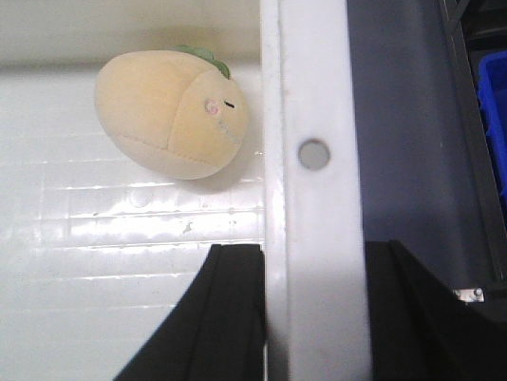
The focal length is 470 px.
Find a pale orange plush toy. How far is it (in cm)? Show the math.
Position in the image: (172, 108)
Edge pixels: (101, 124), (246, 104)
Size in the image = sqrt((246 - 101)^2 + (124 - 104)^2) = 146 px
Physical size ≈ 8.6 cm
Depth = focal length * physical size / size in the image = 470 * 8.6 / 146 = 27.7 cm
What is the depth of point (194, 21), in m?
0.280
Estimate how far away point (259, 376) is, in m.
0.081
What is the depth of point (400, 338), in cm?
8.0
